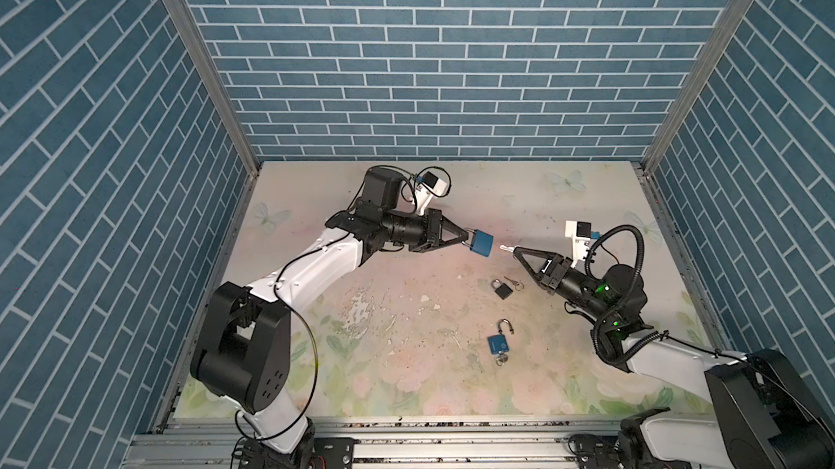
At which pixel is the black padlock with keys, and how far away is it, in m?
(503, 290), 0.978 m
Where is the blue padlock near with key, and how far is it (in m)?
(498, 344), 0.883 m
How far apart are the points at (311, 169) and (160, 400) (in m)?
0.666
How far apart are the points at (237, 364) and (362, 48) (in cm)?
75.5
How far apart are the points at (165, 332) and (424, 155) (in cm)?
77.3
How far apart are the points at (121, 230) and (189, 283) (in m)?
0.258
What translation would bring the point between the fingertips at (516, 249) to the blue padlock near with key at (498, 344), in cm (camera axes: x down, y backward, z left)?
21.1, -8.4, 2.2
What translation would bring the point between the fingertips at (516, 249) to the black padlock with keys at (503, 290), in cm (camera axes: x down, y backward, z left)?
11.6, -17.9, -0.5
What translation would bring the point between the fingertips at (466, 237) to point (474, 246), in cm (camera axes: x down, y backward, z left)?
1.9, 0.0, -1.5
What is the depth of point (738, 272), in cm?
91.7
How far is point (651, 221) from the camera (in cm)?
112.0
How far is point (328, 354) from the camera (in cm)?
88.3
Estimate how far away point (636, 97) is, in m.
1.097
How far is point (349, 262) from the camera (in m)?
0.613
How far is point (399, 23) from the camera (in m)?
0.936
